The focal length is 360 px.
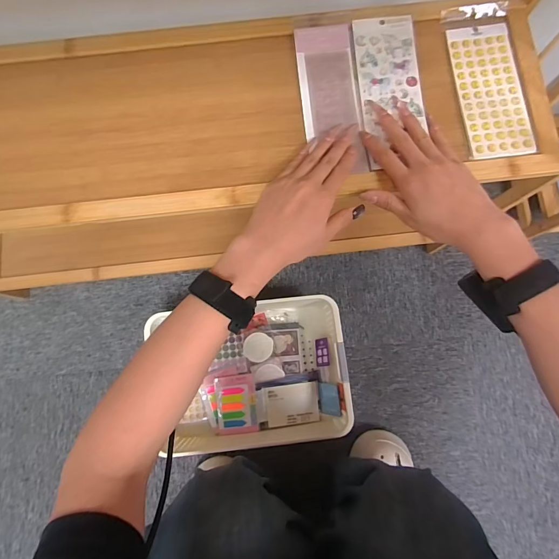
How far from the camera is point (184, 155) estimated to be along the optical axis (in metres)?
0.412

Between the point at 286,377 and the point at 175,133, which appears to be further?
the point at 286,377

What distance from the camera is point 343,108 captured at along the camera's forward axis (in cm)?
41.5

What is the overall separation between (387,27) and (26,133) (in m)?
0.438

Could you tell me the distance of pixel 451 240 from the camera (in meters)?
0.353

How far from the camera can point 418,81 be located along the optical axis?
418 millimetres

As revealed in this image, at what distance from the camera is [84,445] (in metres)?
0.272

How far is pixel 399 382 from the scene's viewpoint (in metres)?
0.733

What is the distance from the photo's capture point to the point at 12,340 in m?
0.740

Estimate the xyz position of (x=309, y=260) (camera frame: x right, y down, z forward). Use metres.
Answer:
(0.065, -0.041, 0.776)

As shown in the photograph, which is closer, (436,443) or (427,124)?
(427,124)

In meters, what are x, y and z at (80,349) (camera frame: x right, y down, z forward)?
(-0.408, 0.144, 0.738)

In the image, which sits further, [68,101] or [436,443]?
[436,443]

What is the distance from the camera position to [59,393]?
72.5 cm

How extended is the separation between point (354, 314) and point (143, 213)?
49.8 cm

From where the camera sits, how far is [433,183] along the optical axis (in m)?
0.355

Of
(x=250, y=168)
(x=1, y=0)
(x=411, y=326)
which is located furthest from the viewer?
(x=411, y=326)

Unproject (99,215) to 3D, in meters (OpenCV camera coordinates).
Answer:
(-0.197, -0.070, 0.395)

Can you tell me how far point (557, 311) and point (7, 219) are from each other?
1.782 feet

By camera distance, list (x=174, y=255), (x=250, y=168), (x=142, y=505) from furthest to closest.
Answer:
(x=174, y=255)
(x=250, y=168)
(x=142, y=505)

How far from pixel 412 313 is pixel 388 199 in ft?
1.436

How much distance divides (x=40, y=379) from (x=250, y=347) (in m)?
0.426

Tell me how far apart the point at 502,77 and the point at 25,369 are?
0.928 m
